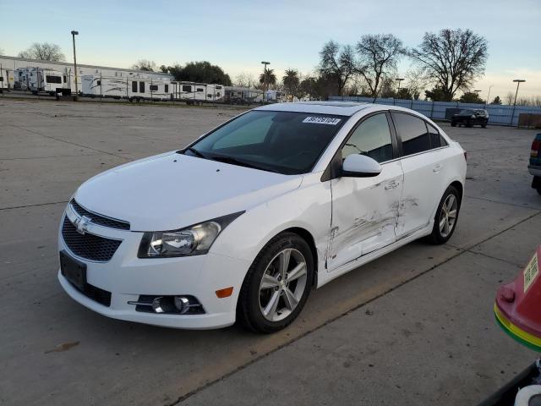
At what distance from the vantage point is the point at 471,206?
7.29 meters

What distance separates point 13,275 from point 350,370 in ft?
9.77

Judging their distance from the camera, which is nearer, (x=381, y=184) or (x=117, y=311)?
(x=117, y=311)

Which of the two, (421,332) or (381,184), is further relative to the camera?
(381,184)

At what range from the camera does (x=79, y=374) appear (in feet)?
8.64

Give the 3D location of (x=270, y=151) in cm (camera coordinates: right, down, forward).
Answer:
(0, -43, 380)

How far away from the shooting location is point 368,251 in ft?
12.7

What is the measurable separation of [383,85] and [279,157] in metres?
72.8

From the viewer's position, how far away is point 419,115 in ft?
16.2

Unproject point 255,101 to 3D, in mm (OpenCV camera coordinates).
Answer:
(-2447, -16846, 74062)

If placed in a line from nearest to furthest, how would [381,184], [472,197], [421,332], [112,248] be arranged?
[112,248]
[421,332]
[381,184]
[472,197]

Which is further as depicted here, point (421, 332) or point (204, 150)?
point (204, 150)

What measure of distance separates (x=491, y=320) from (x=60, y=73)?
5332 centimetres

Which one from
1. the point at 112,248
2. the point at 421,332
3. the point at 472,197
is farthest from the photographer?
the point at 472,197

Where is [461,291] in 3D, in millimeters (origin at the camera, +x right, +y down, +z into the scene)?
(1719, 793, 4020)

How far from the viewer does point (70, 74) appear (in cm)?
5028

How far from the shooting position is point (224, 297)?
9.07 ft

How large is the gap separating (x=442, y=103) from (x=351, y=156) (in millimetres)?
52029

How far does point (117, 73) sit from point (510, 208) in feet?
213

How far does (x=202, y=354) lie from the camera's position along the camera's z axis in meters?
2.89

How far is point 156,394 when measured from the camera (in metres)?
2.49

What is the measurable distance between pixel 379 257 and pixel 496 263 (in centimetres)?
140

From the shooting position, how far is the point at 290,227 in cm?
304
